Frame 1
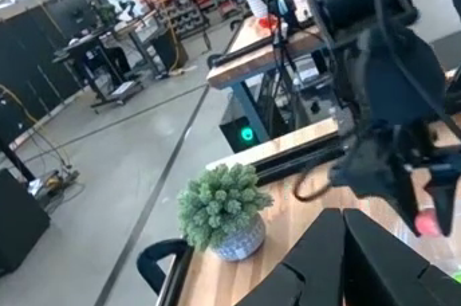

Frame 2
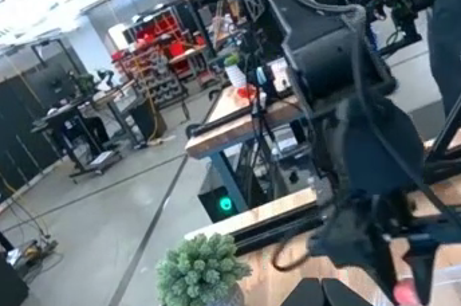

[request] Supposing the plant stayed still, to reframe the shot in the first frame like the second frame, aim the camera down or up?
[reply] up
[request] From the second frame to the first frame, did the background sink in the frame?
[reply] no
